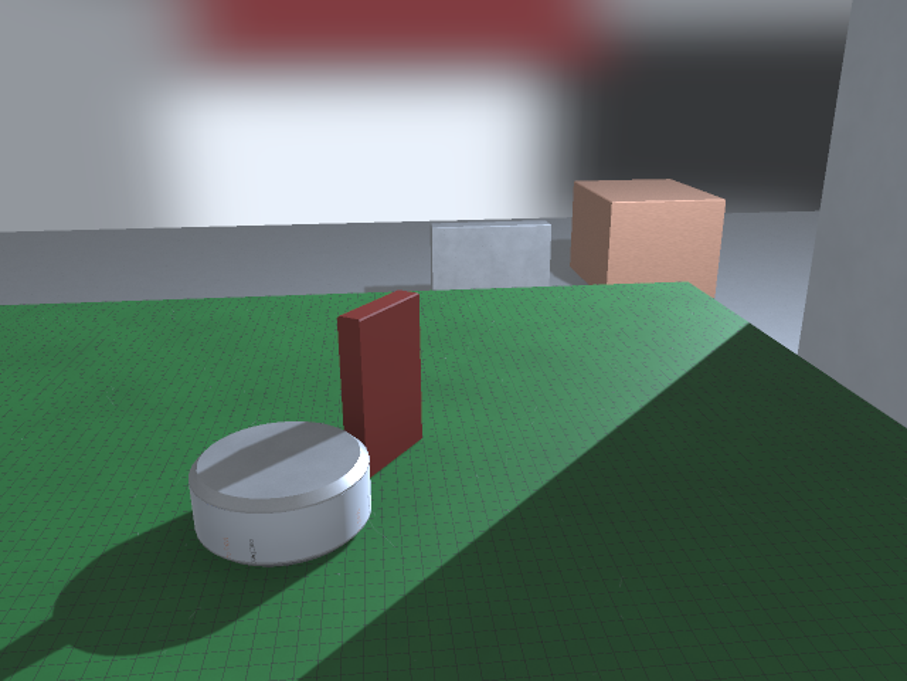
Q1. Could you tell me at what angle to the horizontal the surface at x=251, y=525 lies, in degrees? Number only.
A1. 90

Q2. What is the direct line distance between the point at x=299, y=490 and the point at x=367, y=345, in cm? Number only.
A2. 8.7

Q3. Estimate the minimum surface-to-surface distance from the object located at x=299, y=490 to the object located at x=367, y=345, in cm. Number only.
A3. 0.7

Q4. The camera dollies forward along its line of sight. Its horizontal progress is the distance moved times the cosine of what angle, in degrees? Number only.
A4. 20

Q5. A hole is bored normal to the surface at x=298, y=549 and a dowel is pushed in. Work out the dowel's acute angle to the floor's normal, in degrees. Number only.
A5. 90

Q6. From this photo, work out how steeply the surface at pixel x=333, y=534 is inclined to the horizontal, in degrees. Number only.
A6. 90

